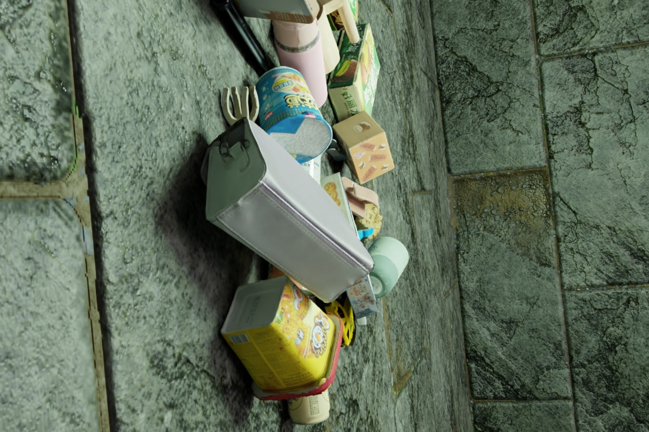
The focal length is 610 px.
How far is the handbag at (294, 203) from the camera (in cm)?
71.7
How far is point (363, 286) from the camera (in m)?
1.010
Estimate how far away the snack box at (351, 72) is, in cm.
128.8
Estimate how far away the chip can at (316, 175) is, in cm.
86.0
